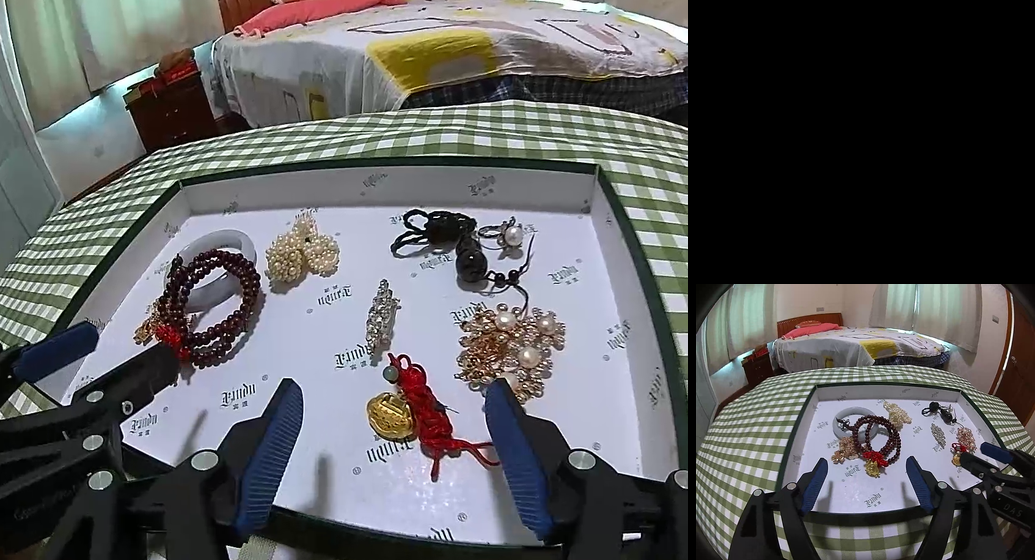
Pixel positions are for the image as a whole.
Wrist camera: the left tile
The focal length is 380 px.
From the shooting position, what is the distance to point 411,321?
178 millimetres

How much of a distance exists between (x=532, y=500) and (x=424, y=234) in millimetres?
167

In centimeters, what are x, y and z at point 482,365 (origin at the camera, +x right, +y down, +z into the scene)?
(5.8, 3.6, 14.8)

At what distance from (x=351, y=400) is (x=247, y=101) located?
147.1 centimetres

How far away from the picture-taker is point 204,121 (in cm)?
191.8

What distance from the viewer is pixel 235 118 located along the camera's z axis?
2109 millimetres

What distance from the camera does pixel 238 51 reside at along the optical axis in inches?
50.97

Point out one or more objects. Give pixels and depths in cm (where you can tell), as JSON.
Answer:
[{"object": "gold pearl brooch", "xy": [517, 351], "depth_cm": 14.2}, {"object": "crystal brooch", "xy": [383, 315], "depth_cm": 18.0}, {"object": "pearl ring", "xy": [508, 235]}, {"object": "shallow white tray", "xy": [615, 437], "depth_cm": 11.0}, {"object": "black cord pendant", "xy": [463, 247]}]

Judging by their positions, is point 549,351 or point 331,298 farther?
point 331,298

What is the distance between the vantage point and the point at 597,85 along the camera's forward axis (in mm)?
597

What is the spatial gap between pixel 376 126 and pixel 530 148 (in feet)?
0.624

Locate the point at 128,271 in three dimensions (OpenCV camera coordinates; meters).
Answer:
(-0.167, -0.008, 0.256)

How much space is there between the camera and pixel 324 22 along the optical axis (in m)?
1.442

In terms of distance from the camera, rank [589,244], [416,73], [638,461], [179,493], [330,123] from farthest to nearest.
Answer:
[416,73] > [330,123] > [589,244] > [638,461] > [179,493]

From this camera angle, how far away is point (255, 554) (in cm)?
11.4

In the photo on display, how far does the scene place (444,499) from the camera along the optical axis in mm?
115

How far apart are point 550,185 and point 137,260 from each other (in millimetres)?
300

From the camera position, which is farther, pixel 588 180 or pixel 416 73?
pixel 416 73
